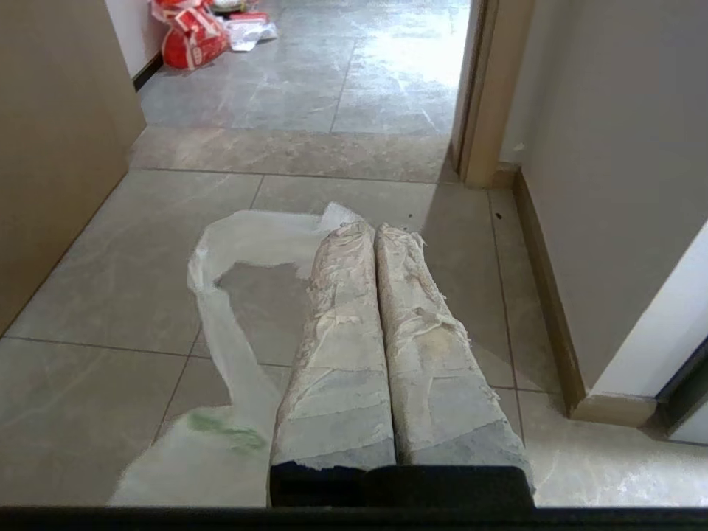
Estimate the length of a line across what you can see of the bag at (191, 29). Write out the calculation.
Physical size ≈ 22.2 cm
Endpoints: (165, 36), (219, 23)
Apparent size = √((219 - 165)² + (36 - 23)²) = 56 px
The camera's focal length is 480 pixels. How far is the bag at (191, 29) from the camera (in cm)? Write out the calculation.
Distance from the camera = focal length · physical size / apparent size = 480 · 22.2 / 56 = 190.3 cm
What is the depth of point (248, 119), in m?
1.57
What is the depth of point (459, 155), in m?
1.28
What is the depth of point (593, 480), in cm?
72.8
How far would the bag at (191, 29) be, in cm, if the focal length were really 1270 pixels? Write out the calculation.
Distance from the camera = focal length · physical size / apparent size = 1270 · 22.2 / 56 = 503.5 cm
